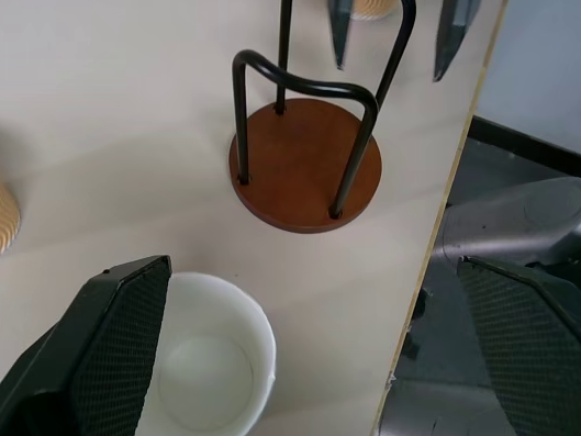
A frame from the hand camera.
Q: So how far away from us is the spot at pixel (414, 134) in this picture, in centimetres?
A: 32.7
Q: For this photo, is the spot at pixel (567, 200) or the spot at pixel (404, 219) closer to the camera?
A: spot at pixel (404, 219)
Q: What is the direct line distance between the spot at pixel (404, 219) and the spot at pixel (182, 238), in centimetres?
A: 15.0
